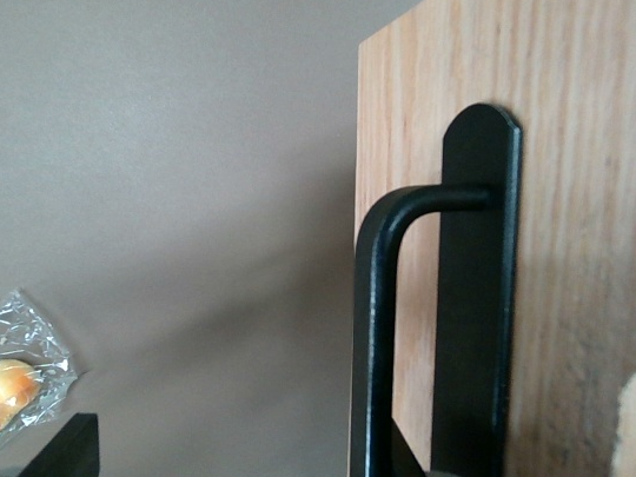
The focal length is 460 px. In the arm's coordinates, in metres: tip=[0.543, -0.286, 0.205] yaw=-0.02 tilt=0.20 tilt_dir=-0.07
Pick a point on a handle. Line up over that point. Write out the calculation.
Handle: at (376, 352)
Spot straight below the gripper: (194, 276)
Gap right in the image ≈ 0.031 m
Gap up in the image ≈ 0.036 m, after correcting for the viewing angle (in raw pixels, the point is below the landing spot)
Image right, in the arm's axes = (cos(yaw), sin(yaw)) = (cos(-0.02), sin(-0.02)) = (1.000, -0.020)
Image up, in the arm's axes = (-sin(yaw), cos(yaw)) = (0.020, 1.000)
Move = gap right * image right + gap up * image up = 0.031 * (1.000, -0.020) + 0.036 * (0.020, 1.000) = (0.032, 0.035) m
New position = tip + move = (0.543, -0.286) + (0.032, 0.035) = (0.575, -0.251) m
Distance to move = sqrt(0.032^2 + 0.035^2) = 0.047 m
Lined up before the move (within 0.02 m)? 0.047 >= 0.02, so no
